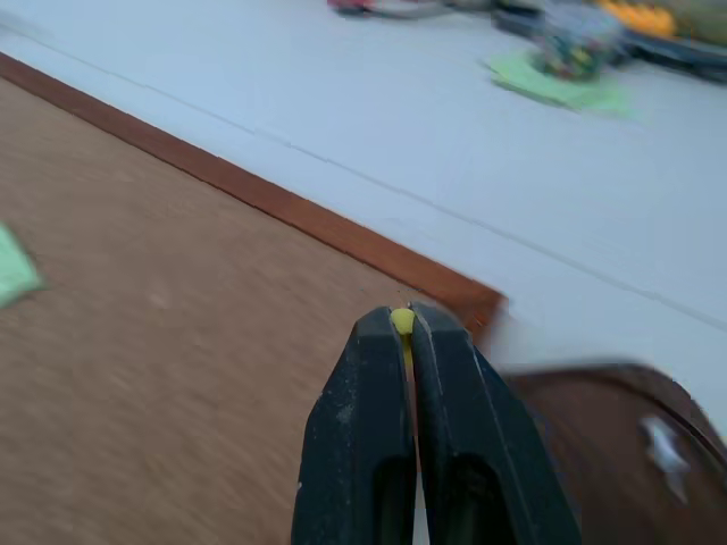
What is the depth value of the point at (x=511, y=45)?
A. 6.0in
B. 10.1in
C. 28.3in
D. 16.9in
D
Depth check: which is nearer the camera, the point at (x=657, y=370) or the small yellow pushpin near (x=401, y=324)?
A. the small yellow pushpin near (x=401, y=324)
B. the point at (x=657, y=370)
A
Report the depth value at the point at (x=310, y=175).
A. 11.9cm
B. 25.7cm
B
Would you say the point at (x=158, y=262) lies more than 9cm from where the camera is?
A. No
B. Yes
B
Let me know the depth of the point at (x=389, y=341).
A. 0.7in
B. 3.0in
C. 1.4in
B
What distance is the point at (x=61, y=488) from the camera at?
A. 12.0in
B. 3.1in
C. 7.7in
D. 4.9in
D
